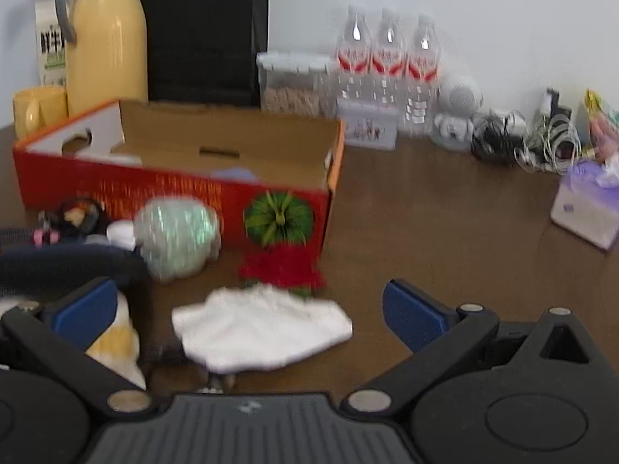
- For a person standing where the camera is and facing the same way, which hand, right or left, is farther from the shiny wrapped ball?
- Right
- Of the red flower seen at (281, 269) and the shiny wrapped ball, how many sit further right in the photo than the shiny wrapped ball: none or one?
- One
- Suppose a fan blew on the dark blue case seen at (70, 264) from the side that faces away from the centre of the picture. Which way would it get pushed, right or left?
- Right
